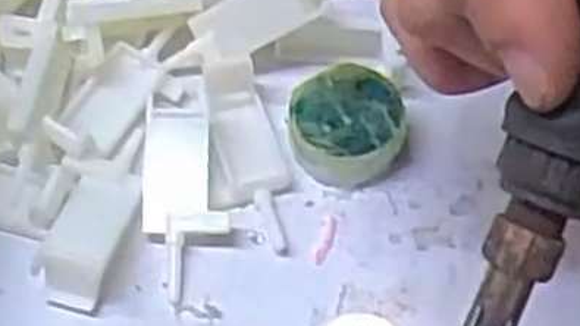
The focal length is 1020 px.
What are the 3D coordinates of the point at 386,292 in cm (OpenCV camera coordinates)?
(2.6, 3.5, 28.0)

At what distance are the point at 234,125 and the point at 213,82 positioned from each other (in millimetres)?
14

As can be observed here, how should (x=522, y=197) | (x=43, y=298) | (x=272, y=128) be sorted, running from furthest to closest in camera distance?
1. (x=272, y=128)
2. (x=43, y=298)
3. (x=522, y=197)

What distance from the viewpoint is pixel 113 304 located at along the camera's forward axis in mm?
276

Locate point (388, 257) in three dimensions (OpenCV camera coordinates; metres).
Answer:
(0.027, 0.026, 0.285)

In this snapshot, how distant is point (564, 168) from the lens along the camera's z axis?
170 mm

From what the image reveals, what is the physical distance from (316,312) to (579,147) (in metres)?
0.122

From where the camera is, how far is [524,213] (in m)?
0.176

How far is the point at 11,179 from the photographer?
29.0 cm

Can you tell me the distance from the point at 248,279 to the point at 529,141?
126 mm

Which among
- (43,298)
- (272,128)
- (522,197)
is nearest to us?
(522,197)

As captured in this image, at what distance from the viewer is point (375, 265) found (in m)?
0.284

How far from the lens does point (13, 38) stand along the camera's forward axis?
298 mm

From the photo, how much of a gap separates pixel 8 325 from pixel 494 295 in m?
0.144

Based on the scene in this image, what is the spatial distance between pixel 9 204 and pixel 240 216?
0.066 meters

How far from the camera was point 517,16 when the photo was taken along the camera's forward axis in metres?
0.161

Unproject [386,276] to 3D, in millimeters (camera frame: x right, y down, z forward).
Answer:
(27, 31, 283)

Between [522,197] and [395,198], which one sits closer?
[522,197]

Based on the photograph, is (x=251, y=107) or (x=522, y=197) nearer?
(x=522, y=197)

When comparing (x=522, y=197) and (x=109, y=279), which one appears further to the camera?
(x=109, y=279)

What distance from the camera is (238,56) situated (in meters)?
0.302

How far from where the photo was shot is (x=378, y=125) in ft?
0.945

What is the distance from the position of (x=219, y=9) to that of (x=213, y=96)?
26mm
